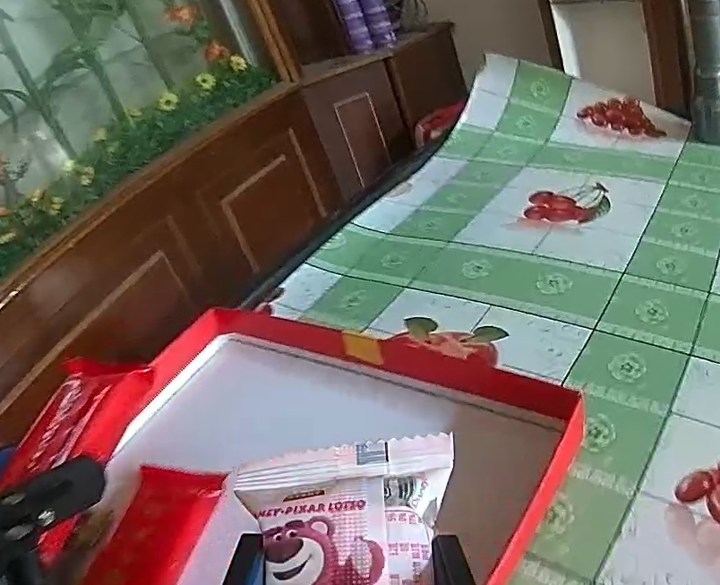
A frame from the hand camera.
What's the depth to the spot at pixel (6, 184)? Around 87.5 centimeters.
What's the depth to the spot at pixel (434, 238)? Around 42.5 centimeters.
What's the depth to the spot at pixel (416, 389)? Around 27.9 centimeters.
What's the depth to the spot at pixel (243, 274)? Around 126.7 centimeters.
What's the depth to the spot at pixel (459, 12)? Around 155.3 centimeters.
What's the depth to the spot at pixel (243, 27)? Around 126.8 centimeters.
